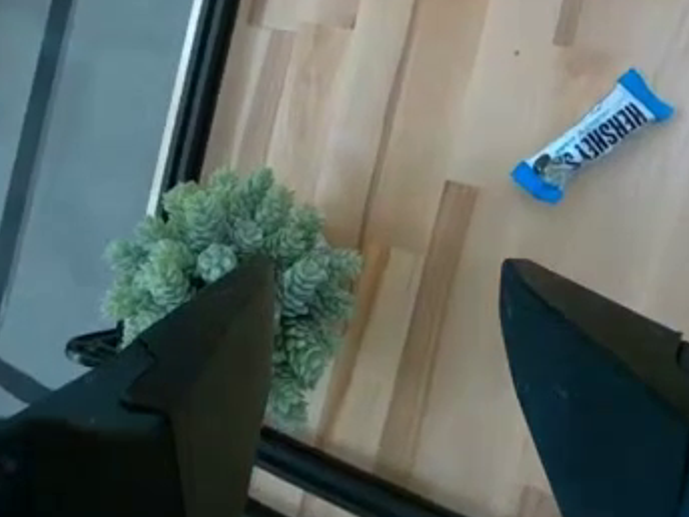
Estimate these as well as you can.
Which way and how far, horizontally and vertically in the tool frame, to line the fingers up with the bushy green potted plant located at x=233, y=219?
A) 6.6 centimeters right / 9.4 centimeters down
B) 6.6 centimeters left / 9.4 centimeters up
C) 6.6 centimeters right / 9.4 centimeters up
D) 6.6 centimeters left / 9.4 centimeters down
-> D)
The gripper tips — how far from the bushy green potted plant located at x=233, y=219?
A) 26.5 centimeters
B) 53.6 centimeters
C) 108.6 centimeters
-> A)
